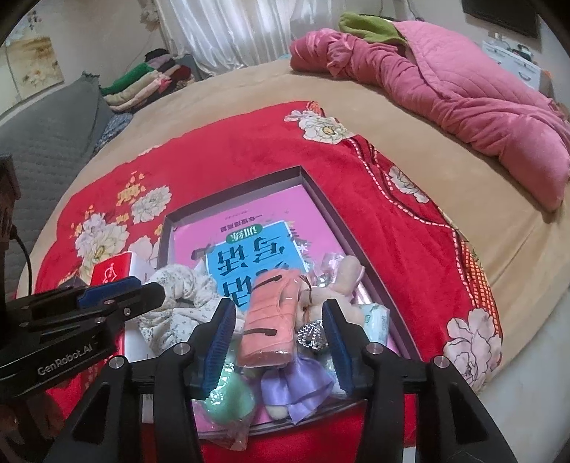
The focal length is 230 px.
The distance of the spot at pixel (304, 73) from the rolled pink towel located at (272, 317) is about 1.10 m.
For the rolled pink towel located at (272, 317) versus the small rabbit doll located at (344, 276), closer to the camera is the rolled pink towel.
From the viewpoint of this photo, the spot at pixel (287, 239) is 0.29 m away.
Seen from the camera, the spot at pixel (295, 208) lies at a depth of 0.32 m.
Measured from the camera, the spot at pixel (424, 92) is 0.43 m away.
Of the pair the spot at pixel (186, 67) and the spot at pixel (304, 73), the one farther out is the spot at pixel (186, 67).
